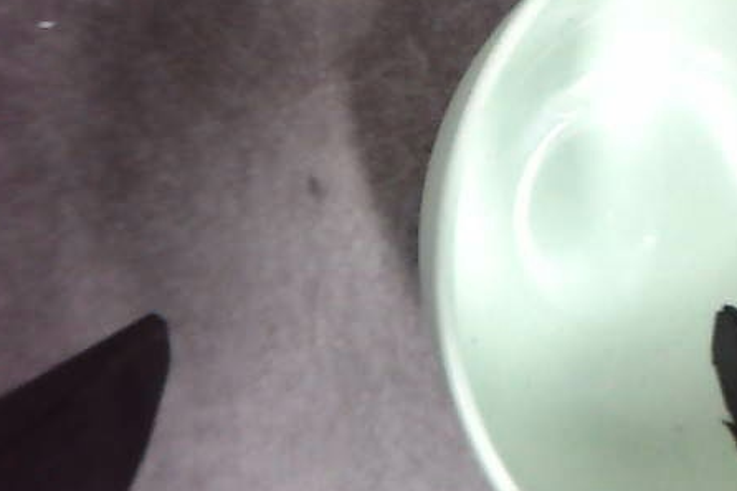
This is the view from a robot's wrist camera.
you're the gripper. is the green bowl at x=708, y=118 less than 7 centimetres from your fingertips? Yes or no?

No.

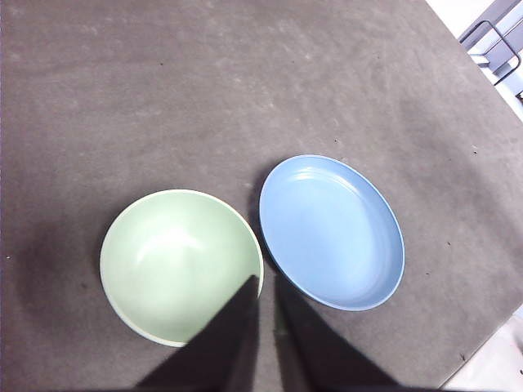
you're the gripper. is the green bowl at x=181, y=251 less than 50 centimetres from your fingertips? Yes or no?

Yes.

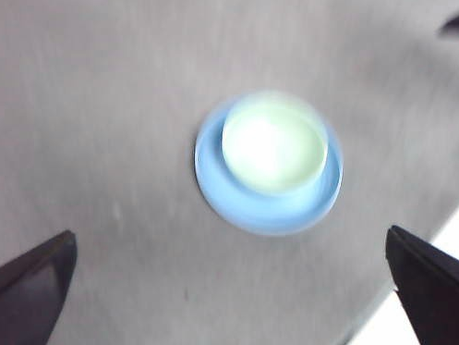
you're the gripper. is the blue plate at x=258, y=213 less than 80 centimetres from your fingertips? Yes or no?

Yes.

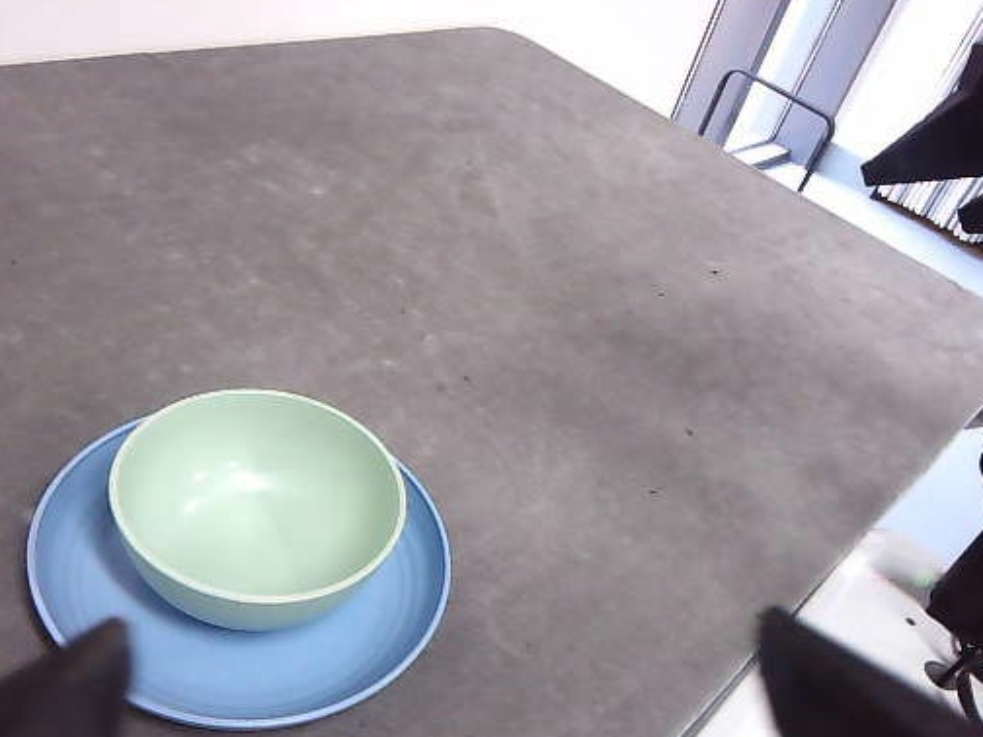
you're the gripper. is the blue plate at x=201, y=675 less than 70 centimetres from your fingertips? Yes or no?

Yes.

